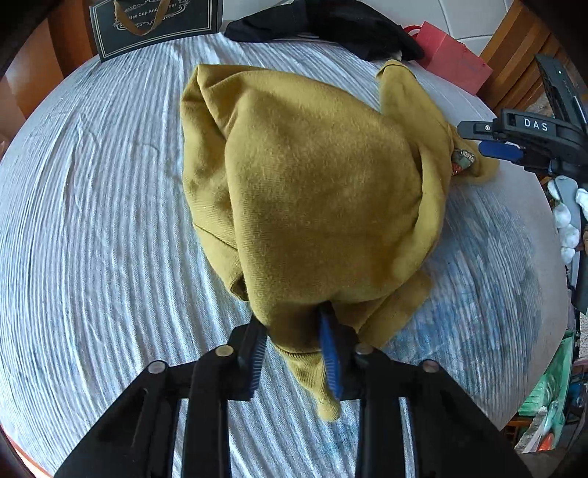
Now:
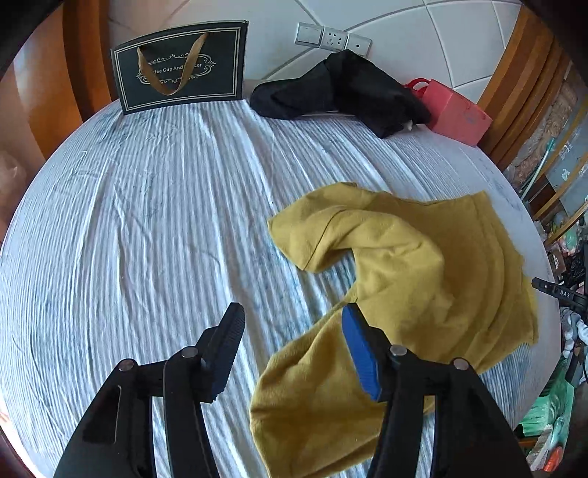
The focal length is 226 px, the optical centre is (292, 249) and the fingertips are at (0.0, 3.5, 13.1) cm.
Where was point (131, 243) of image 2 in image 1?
[82, 153]
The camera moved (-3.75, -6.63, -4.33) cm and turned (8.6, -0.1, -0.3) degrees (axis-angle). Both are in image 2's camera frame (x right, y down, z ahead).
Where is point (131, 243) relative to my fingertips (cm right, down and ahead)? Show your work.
Same point in image 1: (82, 153)
Lens distortion: too large to triangulate
Depth ≈ 18.5 cm
Right of the camera ≈ -16.1 cm
Down from the camera ≈ -0.7 cm
Offset = (right, down, depth) - fingertips = (-16.1, -0.7, 18.5) - (0.0, 3.5, 13.1) = (-16.1, -4.2, 5.4) cm
Between the fingers? no
